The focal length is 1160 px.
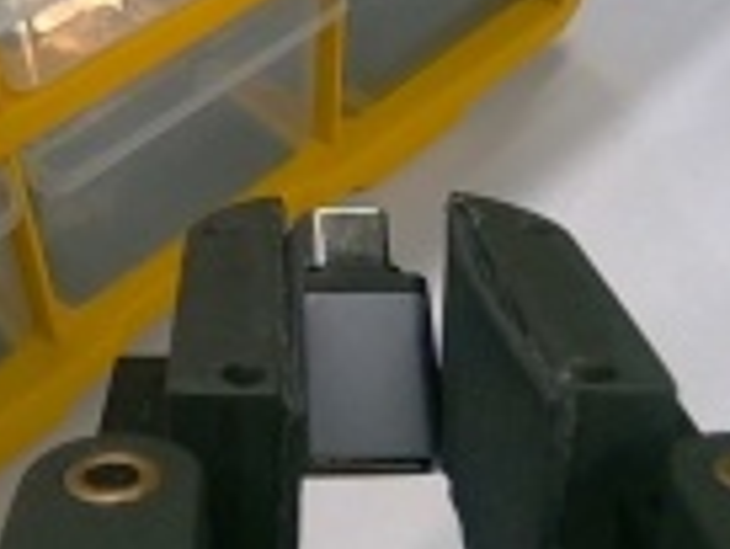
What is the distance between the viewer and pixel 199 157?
35.7cm

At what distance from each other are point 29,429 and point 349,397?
10.65 inches

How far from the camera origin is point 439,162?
0.436 meters

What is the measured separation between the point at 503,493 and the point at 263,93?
29.1 centimetres

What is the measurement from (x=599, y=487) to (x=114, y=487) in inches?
1.23

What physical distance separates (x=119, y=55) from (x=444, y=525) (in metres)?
0.163

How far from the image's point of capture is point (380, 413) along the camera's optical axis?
93 millimetres

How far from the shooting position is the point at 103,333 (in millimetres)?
348

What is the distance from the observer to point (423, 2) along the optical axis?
408mm

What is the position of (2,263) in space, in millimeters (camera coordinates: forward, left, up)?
(311, 100, 3)

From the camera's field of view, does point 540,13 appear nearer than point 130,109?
No

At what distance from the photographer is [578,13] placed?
0.496 m

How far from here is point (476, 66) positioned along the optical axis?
1.429ft

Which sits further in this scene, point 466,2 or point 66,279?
point 466,2

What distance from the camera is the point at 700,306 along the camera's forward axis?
400 millimetres

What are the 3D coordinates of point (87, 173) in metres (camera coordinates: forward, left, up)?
(0.296, 0.073, 0.027)

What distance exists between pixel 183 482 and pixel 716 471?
0.106 feet

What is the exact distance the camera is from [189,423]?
76mm

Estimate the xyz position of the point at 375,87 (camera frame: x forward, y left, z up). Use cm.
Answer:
(41.4, -0.3, 6.7)

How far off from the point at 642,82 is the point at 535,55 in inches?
1.69

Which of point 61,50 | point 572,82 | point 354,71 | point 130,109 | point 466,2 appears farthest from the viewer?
point 572,82

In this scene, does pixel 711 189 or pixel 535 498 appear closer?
pixel 535 498

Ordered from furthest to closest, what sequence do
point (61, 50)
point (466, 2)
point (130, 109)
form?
point (466, 2) > point (130, 109) > point (61, 50)
